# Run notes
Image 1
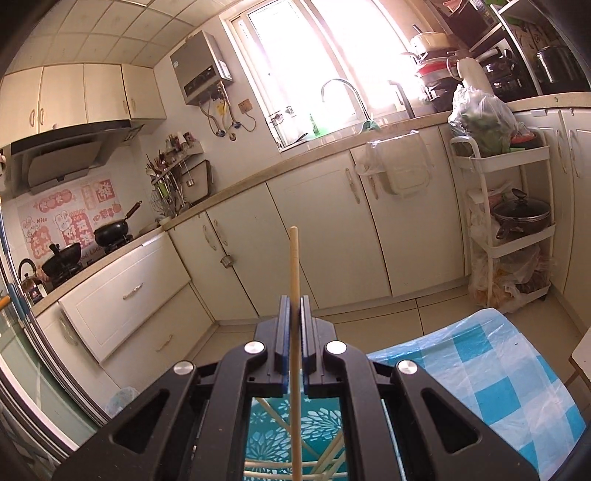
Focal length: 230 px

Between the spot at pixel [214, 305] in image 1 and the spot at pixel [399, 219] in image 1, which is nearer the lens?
The spot at pixel [399, 219] in image 1
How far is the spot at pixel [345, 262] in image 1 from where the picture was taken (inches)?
38.1 inches
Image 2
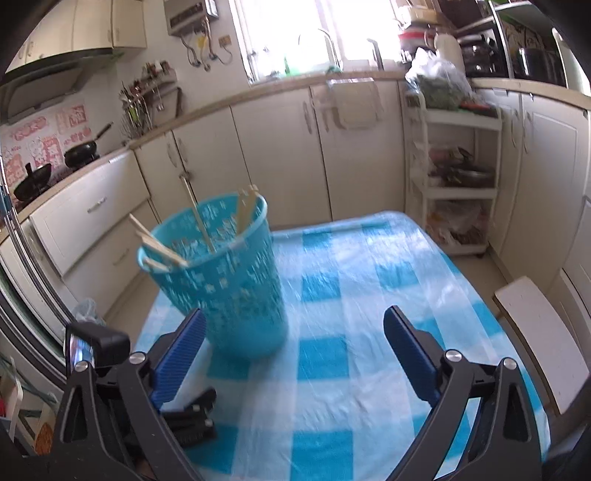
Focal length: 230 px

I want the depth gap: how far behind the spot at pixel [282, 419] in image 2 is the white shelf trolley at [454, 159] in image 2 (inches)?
21.1 inches
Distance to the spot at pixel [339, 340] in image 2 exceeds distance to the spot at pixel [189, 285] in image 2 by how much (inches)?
3.6 inches
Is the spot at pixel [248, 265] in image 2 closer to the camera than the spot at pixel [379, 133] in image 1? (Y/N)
Y
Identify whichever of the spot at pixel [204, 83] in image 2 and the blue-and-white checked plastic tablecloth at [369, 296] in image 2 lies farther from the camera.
The spot at pixel [204, 83] in image 2
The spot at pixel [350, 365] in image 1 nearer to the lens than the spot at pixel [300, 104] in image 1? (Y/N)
Y
